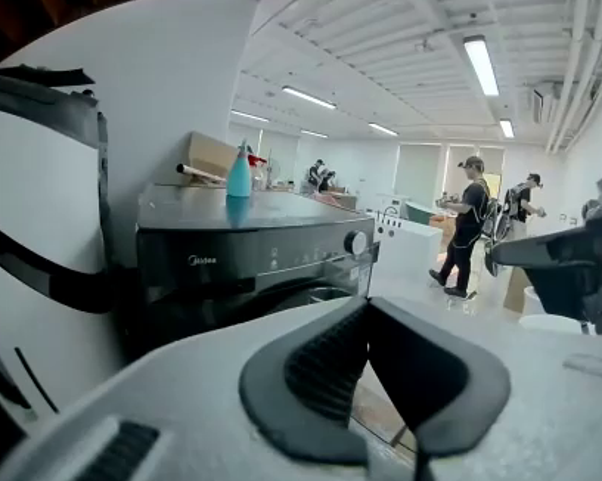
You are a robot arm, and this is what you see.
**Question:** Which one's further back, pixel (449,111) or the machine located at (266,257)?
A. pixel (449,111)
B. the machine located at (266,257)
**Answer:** A

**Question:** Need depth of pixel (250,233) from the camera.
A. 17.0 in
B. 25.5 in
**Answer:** A

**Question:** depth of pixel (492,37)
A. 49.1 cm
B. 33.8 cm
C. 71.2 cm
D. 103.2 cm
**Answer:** D

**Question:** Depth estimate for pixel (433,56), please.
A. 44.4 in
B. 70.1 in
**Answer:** B

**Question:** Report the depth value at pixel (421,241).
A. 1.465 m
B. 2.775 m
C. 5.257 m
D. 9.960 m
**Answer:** B

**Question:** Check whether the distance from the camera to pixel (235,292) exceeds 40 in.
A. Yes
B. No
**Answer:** B

